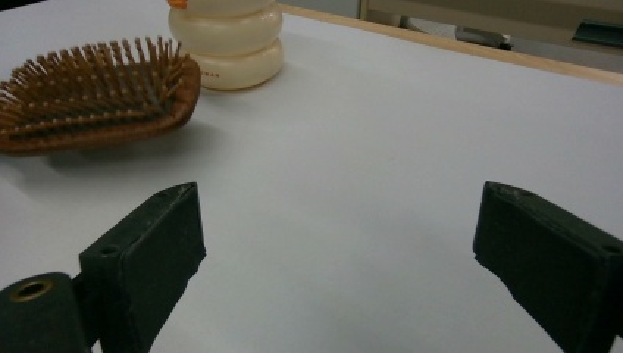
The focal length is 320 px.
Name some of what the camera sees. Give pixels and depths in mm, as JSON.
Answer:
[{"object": "cream jar", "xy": [228, 44], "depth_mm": 267}]

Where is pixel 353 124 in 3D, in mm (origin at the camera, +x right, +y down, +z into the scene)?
(35, -43, 264)

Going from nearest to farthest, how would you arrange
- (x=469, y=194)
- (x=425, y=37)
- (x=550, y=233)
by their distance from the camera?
(x=550, y=233) → (x=469, y=194) → (x=425, y=37)

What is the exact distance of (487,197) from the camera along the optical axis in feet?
0.299

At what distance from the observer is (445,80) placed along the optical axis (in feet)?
1.055

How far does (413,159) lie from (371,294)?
0.112 metres

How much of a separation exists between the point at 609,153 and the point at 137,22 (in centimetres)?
53.6

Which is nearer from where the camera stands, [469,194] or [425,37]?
[469,194]

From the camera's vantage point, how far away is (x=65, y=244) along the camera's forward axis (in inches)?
7.01

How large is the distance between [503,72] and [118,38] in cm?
44.7

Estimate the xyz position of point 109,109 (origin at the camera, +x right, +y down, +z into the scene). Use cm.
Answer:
(-13.4, -4.4, 21.1)

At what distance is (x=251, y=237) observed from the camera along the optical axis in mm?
183

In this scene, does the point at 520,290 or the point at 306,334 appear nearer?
the point at 520,290

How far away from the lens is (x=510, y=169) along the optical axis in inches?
8.87

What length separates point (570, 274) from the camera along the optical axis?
0.067 m

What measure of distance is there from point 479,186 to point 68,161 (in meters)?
0.289

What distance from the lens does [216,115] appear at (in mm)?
272

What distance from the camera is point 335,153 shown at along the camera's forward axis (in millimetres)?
237
